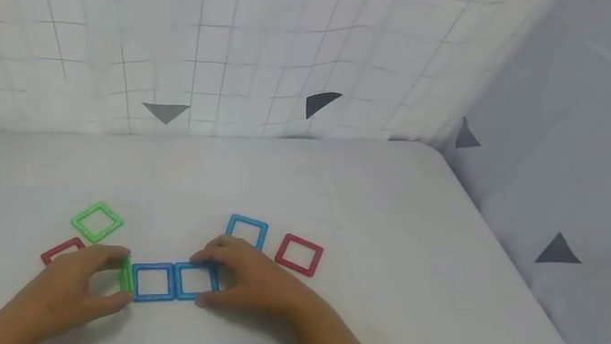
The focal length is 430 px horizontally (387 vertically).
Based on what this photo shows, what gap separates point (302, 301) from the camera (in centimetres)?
47.6

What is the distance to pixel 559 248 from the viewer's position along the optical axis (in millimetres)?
671

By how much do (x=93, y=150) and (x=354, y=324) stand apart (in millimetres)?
484

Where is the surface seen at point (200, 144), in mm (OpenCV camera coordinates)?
(-181, -52, 734)

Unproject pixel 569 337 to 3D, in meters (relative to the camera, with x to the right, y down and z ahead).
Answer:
(0.313, 0.224, 0.646)

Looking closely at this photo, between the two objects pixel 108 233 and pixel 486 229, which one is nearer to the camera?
pixel 108 233

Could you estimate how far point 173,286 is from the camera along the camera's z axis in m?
0.523

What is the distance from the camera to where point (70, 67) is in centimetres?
55.5

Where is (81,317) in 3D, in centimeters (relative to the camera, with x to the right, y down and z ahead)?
(-21.7, 16.1, 39.0)

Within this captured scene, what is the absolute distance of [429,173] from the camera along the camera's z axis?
32.11 inches

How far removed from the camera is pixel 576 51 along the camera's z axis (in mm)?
677

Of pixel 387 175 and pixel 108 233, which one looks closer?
pixel 108 233

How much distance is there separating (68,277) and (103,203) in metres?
0.196

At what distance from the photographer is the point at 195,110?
68.2cm

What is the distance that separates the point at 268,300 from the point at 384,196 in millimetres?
340

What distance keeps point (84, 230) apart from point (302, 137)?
0.426 m

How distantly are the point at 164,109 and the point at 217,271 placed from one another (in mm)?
302

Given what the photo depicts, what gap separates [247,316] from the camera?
492 millimetres

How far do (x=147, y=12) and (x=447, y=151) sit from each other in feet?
1.976

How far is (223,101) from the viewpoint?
68.2cm
